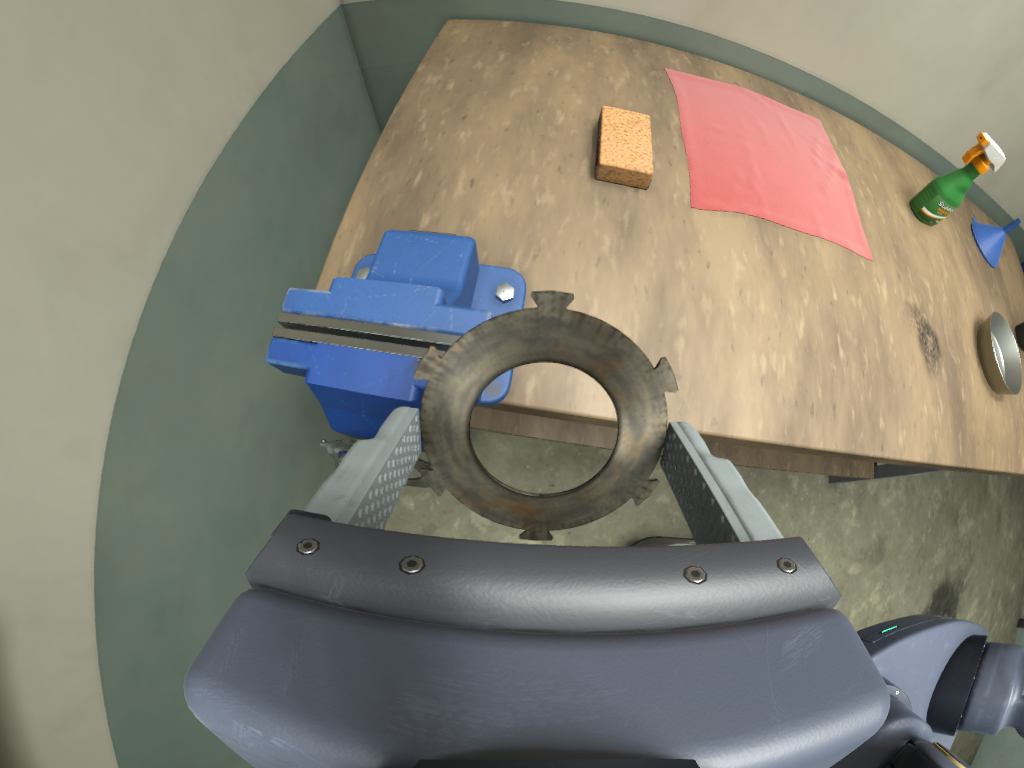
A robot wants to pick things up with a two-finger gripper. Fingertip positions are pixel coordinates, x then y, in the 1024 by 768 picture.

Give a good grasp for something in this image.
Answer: [[588, 144], [655, 157]]

